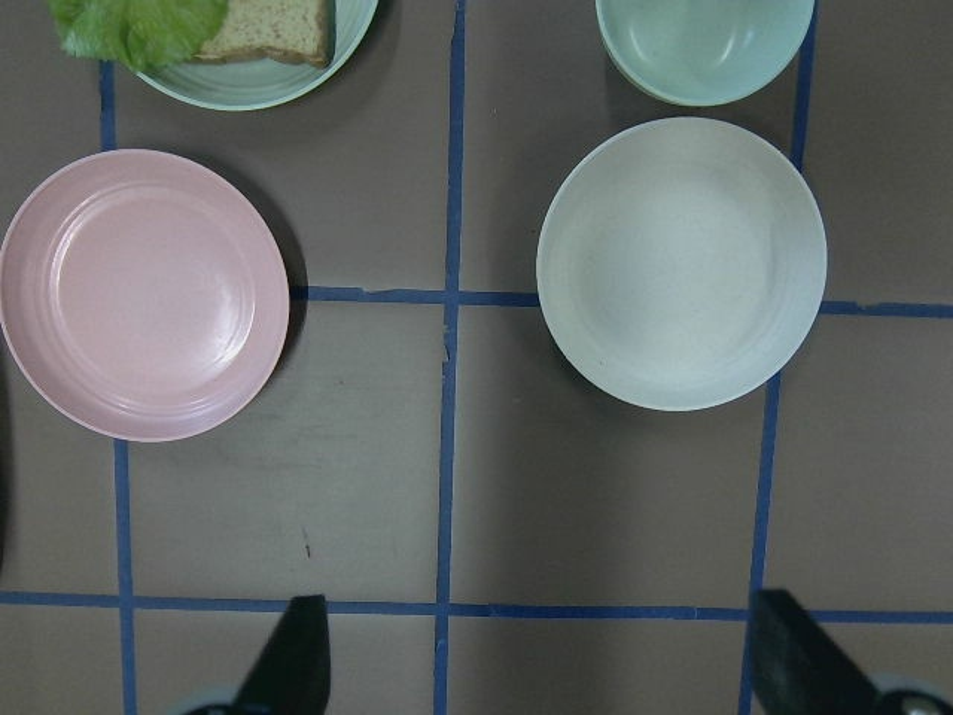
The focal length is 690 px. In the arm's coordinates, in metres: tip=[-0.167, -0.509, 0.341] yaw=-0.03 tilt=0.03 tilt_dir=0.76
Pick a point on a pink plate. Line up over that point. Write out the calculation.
Pink plate: pixel (143, 282)
Spot straight below the gripper: (490, 394)
Gap right in the picture ≈ -0.248 m
Gap up in the picture ≈ 0.088 m
Picture right, in the arm's axes = (cos(yaw), sin(yaw)) = (cos(-0.03), sin(-0.03)) = (1.000, -0.030)
Picture up, in the arm's axes = (-sin(yaw), cos(yaw)) = (0.030, 1.000)
Move = gap right × picture right + gap up × picture up = -0.248 × (1.000, -0.030) + 0.088 × (0.030, 1.000) = (-0.245, 0.095) m
New position = tip + move = (-0.167, -0.509) + (-0.245, 0.095) = (-0.412, -0.414) m
Length of the move = √((-0.245)² + 0.095²) = 0.263 m
Lined up before the move (within 0.02 m)? 0.263 ≥ 0.02, so no
